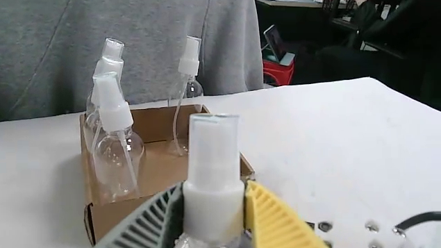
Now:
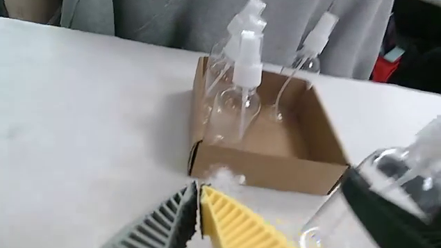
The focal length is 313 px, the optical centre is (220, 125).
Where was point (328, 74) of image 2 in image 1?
[223, 93]
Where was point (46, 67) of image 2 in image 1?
out of view
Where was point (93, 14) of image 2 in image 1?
out of view
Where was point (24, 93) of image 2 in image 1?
out of view
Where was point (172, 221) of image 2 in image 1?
on the gripper
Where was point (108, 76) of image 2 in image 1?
out of view
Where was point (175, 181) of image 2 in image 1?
out of view
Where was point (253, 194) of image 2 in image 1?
hidden
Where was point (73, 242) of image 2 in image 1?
out of view
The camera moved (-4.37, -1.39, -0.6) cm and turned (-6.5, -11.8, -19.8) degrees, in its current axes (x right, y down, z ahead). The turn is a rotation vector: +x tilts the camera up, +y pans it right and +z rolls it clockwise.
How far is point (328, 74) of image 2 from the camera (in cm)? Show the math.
In image 1: (223, 93)
Lens distortion: small
Corrected for the turn = (223, 93) rotated by (6.5, 11.8, 19.8) degrees = (306, 70)
Disparity in x = 306 - 328 = -22 px
Pixels from centre = 306 - 220 = 86 px
Depth = (focal length × move right - pixels from centre × move ahead) / disparity = (313 × (-4.37) - 86 × (-0.6)) / (-22) = (-1367.81 - (-51.6)) / (-22) = -1316.21 / (-22) = 59.8 cm
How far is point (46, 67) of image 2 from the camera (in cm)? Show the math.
In image 1: out of view, so can't triangulate
Estimated depth ≈ 39.0 cm
